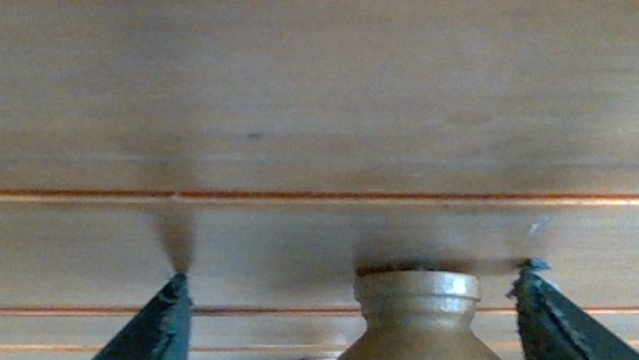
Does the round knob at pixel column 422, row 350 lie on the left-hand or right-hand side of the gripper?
Right

